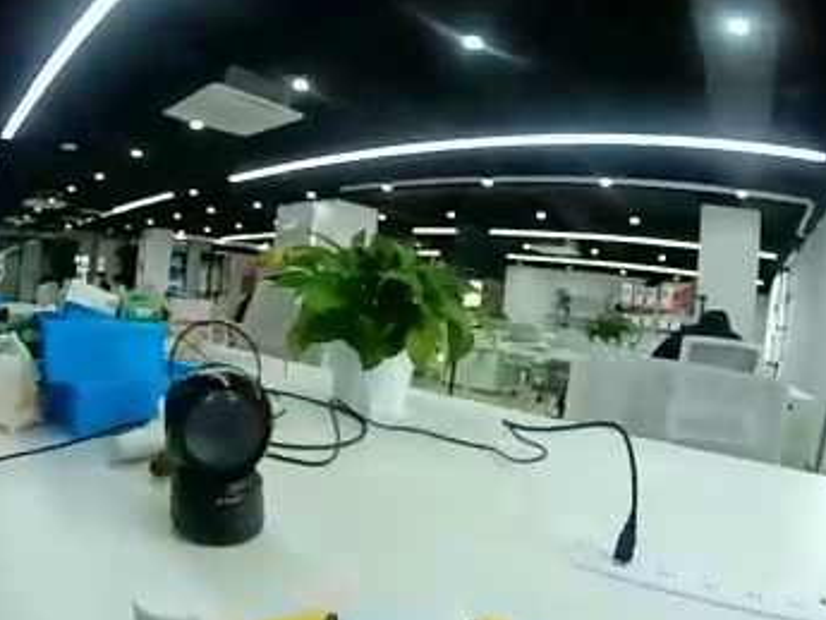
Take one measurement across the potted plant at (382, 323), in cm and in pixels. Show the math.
Real span ≈ 27.7 cm
Endpoints: (308, 246), (424, 367)
Apparent span = sqrt((424 - 308)^2 + (367 - 246)^2) = 168 px
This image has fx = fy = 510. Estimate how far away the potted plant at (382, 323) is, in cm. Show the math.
Depth = focal length * real span / apparent span = 510 * 27.7 / 168 = 84.1 cm
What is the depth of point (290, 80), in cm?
344.7
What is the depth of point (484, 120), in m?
3.841
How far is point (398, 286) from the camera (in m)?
0.778
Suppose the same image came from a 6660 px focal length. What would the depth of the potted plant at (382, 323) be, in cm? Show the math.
Depth = focal length * real span / apparent span = 6660 * 27.7 / 168 = 1098.1 cm
